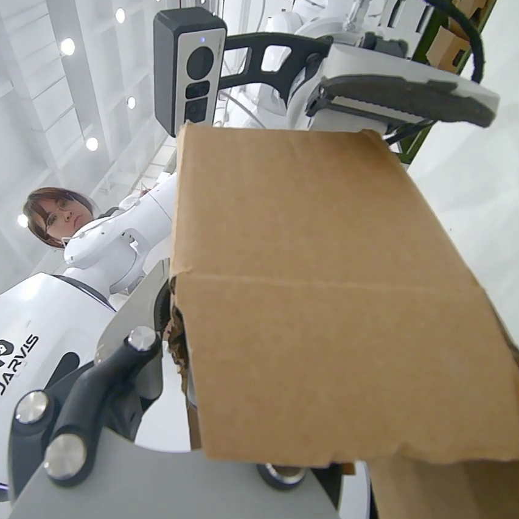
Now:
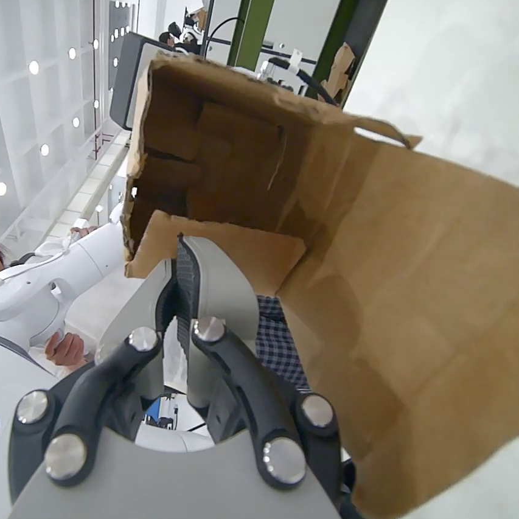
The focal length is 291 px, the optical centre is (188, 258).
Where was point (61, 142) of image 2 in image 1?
[147, 94]
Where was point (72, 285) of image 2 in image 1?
[145, 237]
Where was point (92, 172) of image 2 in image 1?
hidden
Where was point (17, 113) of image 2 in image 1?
[105, 66]
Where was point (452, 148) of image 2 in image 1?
out of view
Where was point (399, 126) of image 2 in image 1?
out of view
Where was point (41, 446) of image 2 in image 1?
on the gripper
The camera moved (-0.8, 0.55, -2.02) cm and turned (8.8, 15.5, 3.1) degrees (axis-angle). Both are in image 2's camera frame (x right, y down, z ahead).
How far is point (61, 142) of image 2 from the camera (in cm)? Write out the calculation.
Match in image 1: (147, 94)
Lens distortion: small
With the camera's turn undone = (147, 94) rotated by (-8.8, -15.5, -3.1) degrees = (60, 143)
Shift in x = 60 - 61 = -1 px, too small to triangulate
Depth by eye: about 603.4 cm
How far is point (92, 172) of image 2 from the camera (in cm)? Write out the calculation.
Match in image 1: hidden, so can't triangulate
Depth by eye: about 670.9 cm
